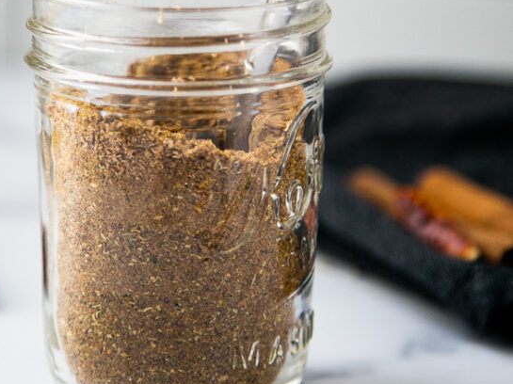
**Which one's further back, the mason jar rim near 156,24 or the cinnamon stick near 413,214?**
cinnamon stick

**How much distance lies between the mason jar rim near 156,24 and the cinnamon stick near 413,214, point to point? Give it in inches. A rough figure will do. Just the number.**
7

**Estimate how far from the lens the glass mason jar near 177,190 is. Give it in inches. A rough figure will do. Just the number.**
13

